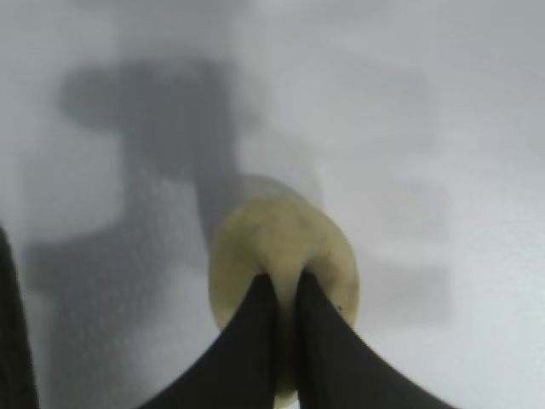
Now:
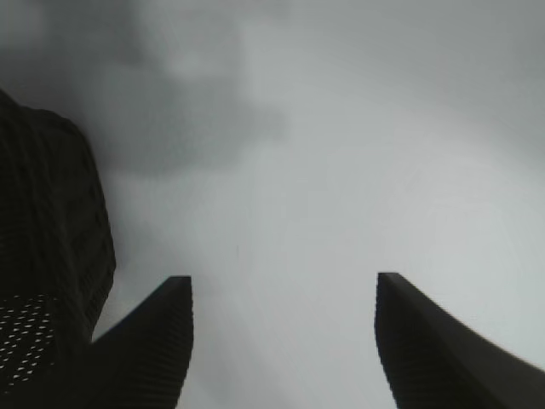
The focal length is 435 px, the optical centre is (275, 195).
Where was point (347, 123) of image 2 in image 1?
[398, 203]
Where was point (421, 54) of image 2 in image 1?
[509, 92]
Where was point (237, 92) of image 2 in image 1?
[228, 162]
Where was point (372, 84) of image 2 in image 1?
[435, 142]
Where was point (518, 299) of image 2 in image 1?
out of view
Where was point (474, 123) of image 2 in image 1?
out of view
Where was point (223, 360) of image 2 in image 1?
out of view
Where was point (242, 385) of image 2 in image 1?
out of view
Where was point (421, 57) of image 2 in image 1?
[510, 97]
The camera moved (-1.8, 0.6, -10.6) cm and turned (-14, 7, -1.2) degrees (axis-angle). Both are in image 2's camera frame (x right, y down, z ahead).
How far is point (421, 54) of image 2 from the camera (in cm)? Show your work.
Match in image 1: (509, 92)
Lens distortion: small
With the camera's turn undone = (509, 92) rotated by (14, -7, 1.2) degrees = (465, -15)
Shift in y = -15 - 54 = -69 px
Pixels from centre = -15 - 195 = -210 px
Depth = (focal length * move down - pixels from centre * move ahead) / shift = (435 * 0.6 - (-210) * (-10.6)) / (-69) = (261 - 2226) / (-69) = -1965 / (-69) = 28.5 cm
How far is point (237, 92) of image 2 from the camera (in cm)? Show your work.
Match in image 1: (228, 162)
Lens distortion: small
With the camera's turn undone = (228, 162) rotated by (14, -7, 1.2) degrees = (171, 47)
Shift in x = 171 - 237 = -66 px
Pixels from centre = 171 - 275 = -104 px
Depth = (focal length * move right - pixels from centre * move ahead) / shift = (435 * (-1.8) - (-104) * (-10.6)) / (-66) = (-783 - 1102.4) / (-66) = -1885.4 / (-66) = 28.6 cm
